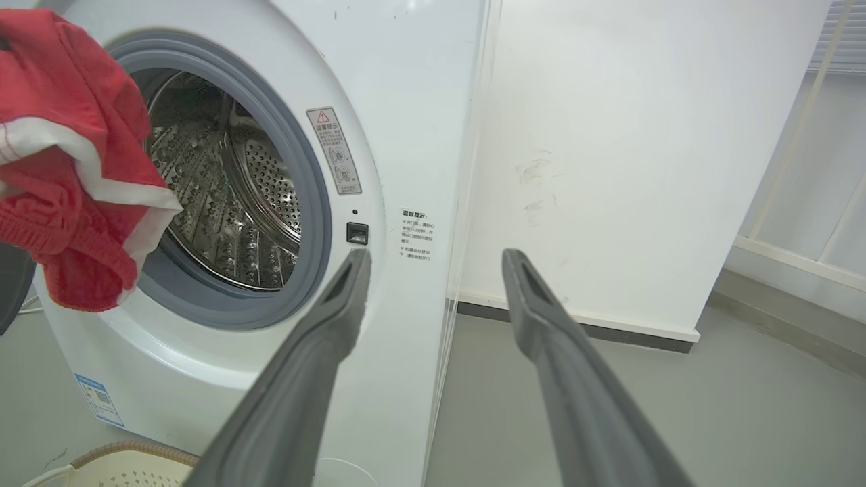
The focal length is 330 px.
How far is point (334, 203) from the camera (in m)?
0.34
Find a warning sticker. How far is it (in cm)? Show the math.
Location: (323, 119)
Opposite edges: (318, 108), (352, 193)
Apparent size = sqrt((352 - 318)^2 + (193 - 108)^2) = 92 px
True size: about 8.3 cm
Depth = focal length * true size / apparent size = 330 * 8.3 / 92 = 29.8 cm
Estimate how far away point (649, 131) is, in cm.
77.1
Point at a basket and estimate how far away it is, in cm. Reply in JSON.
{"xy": [130, 464], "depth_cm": 43.5}
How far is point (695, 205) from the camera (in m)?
0.81
